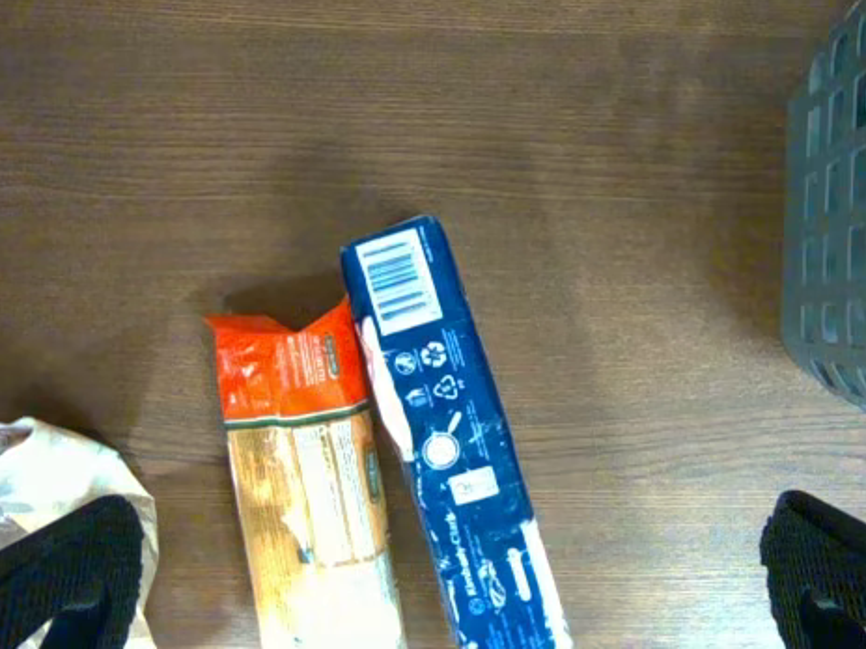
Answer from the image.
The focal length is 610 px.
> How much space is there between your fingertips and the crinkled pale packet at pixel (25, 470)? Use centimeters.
30.6 cm
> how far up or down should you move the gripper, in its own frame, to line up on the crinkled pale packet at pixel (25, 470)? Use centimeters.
down 13.0 cm
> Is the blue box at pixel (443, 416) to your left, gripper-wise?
yes
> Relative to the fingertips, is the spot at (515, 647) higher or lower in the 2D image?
lower
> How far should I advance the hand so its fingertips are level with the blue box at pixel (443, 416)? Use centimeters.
17.0 cm
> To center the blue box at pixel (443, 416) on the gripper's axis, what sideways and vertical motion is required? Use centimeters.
left 1.3 cm, then down 10.1 cm
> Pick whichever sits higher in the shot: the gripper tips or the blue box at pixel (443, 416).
the blue box at pixel (443, 416)
